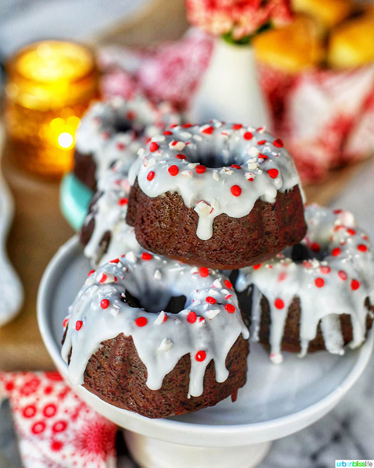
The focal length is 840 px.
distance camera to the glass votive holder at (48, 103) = 24.7 in.
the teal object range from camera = 22.9 in.
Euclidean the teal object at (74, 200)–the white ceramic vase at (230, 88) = 5.7 in.
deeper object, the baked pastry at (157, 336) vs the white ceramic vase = The white ceramic vase.
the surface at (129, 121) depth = 23.4 in.
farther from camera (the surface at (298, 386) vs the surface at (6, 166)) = The surface at (6, 166).
